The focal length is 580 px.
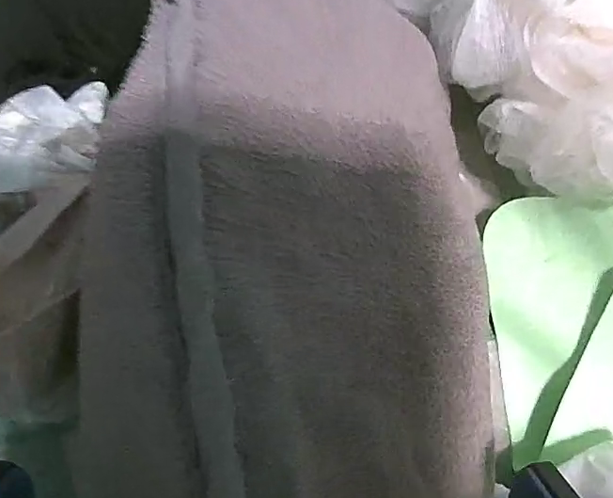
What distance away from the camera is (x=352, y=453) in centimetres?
10.3

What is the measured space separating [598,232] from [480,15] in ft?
0.213

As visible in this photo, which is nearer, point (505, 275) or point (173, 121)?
point (173, 121)

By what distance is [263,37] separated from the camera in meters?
0.116

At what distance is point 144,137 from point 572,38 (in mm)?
99

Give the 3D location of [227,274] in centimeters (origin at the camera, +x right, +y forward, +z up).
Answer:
(-1.4, 10.4, -0.5)

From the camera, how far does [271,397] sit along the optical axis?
101 millimetres

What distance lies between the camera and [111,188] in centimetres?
10.5

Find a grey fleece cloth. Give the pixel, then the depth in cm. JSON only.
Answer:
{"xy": [281, 343], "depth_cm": 10.5}

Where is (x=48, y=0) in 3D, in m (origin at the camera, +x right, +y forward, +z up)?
(-0.071, 0.140, 0.071)

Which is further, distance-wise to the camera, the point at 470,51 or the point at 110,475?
the point at 470,51

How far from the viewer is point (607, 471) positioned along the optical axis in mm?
123

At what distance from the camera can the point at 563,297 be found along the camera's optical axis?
0.156m

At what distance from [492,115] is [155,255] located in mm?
103

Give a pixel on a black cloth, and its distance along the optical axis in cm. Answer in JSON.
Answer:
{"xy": [55, 26], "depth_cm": 13.9}

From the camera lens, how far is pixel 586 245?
14.8 centimetres

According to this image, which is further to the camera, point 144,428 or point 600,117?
point 600,117

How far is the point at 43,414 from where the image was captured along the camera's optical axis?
0.114 metres
